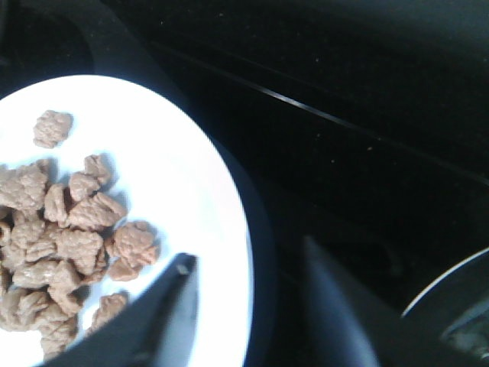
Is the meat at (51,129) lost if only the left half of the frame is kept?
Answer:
No.
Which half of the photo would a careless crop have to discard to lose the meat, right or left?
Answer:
Left.
